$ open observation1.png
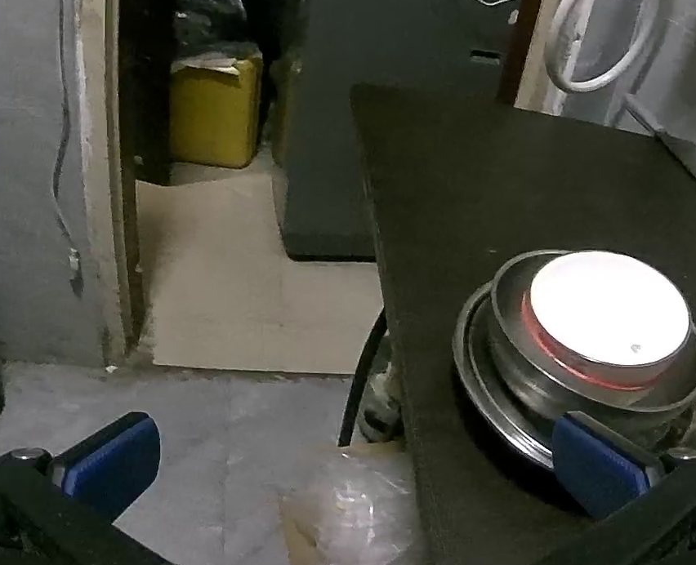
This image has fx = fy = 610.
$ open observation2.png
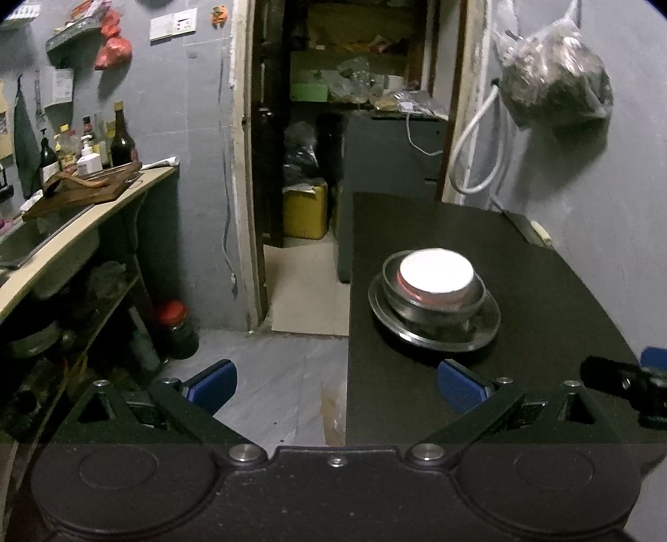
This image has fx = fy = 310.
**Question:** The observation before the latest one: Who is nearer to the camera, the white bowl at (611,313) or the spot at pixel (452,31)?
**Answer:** white bowl at (611,313)

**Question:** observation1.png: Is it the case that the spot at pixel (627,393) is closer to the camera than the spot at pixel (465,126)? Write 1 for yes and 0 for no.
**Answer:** 1

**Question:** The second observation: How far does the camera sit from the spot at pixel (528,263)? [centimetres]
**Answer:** 52.0

